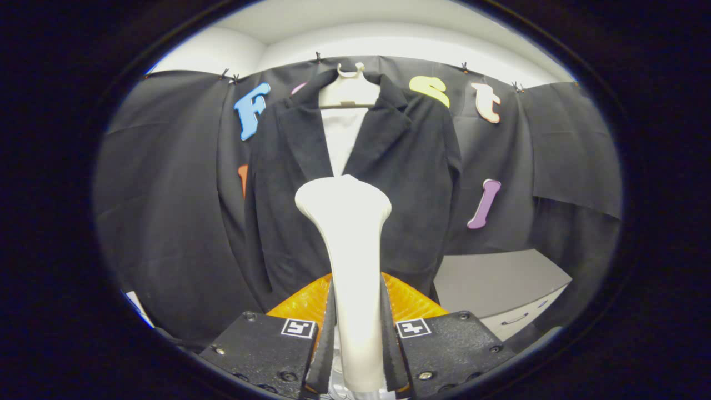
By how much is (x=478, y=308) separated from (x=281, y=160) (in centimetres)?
53.1

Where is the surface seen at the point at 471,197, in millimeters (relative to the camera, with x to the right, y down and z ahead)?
(523, -53, 738)

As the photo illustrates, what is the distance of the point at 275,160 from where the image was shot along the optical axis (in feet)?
0.97

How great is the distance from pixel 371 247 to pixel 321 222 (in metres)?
0.04

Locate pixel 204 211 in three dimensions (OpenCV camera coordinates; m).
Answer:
(-0.829, 0.027, 0.706)

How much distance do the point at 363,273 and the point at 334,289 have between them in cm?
2.4

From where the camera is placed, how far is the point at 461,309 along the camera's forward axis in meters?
0.28

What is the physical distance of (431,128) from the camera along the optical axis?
0.28m

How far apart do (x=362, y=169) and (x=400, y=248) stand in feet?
0.55

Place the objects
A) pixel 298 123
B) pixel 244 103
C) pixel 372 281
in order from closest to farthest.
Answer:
pixel 372 281 < pixel 298 123 < pixel 244 103

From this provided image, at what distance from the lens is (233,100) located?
2.243 feet

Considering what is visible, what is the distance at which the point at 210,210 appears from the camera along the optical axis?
73.1 cm

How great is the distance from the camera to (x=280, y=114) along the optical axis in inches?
11.09

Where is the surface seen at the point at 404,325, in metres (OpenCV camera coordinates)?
(0.020, 0.061, 0.064)

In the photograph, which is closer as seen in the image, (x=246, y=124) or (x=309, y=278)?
(x=309, y=278)

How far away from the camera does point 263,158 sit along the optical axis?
29.8 centimetres

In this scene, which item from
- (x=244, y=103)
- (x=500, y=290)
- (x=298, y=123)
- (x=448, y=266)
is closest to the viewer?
(x=298, y=123)

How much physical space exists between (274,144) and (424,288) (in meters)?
0.43

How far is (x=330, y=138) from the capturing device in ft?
0.98

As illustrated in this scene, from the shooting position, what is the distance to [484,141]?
0.66 metres

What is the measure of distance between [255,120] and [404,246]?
943 millimetres

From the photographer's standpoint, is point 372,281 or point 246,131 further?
point 246,131

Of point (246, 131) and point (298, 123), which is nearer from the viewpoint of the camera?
point (298, 123)
